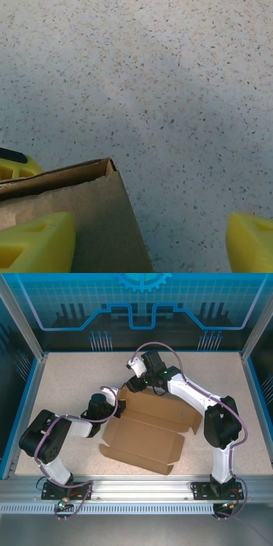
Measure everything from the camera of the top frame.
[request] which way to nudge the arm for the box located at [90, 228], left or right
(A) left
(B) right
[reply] (A) left
